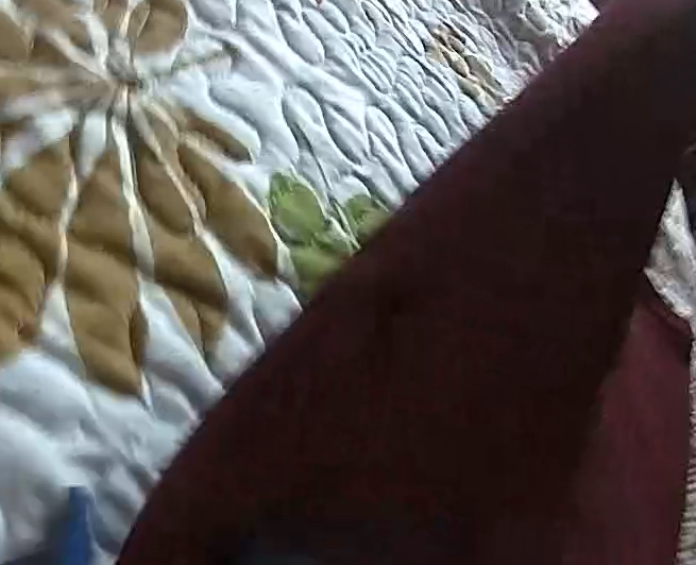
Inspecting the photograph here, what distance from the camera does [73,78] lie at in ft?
0.513

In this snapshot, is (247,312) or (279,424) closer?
(279,424)

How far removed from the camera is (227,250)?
0.173 meters

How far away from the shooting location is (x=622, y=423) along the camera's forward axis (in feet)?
1.008

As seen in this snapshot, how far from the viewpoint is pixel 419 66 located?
0.300m

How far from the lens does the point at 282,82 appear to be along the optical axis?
0.218m

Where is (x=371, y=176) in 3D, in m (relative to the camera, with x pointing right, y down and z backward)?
(0.009, -0.038, -0.235)

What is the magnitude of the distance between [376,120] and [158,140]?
107 mm

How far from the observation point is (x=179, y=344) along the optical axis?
15.0 centimetres

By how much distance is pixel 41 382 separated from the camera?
4.77 inches

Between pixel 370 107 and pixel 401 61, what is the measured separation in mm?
52

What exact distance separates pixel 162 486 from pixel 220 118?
113 millimetres

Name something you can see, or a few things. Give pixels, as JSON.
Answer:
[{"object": "pants", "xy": [453, 420]}]

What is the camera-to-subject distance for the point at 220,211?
6.92 inches

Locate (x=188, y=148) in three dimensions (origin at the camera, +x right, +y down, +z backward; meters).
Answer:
(-0.043, -0.038, -0.176)

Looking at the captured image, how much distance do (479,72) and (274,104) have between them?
7.14 inches

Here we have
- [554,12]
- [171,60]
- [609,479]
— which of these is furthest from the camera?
[554,12]

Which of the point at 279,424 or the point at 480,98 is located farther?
the point at 480,98
